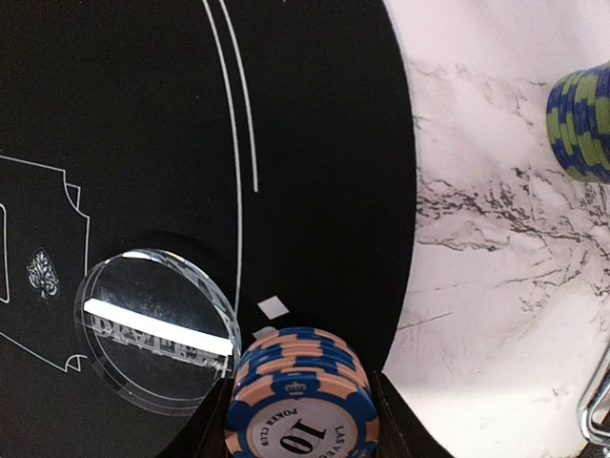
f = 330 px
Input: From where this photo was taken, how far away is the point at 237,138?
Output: roughly 9.1 cm
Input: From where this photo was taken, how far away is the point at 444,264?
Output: roughly 9.6 cm
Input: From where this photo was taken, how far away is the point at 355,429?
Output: roughly 7.0 cm
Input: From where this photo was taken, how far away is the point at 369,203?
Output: roughly 9.2 cm
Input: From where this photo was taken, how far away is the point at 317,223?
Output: roughly 9.3 cm
